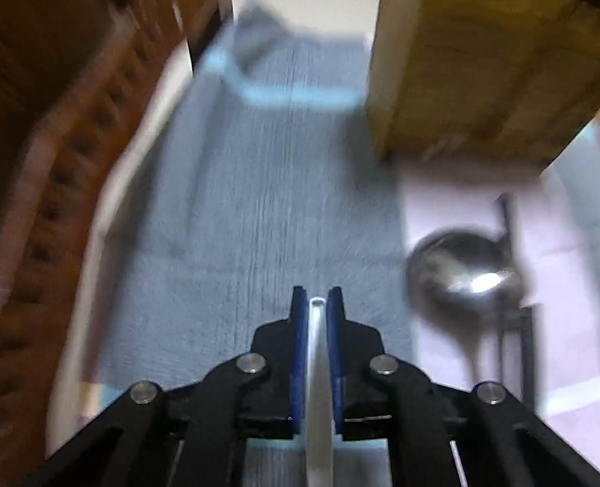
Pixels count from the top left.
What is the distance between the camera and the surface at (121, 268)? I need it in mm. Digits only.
167
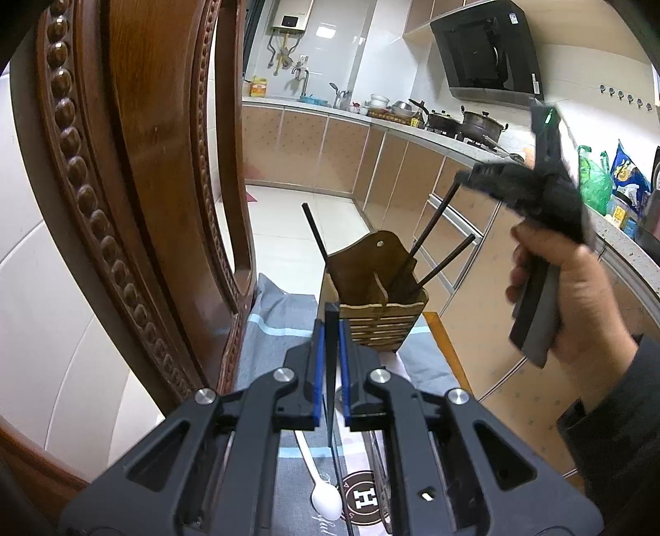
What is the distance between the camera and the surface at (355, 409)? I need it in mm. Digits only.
64
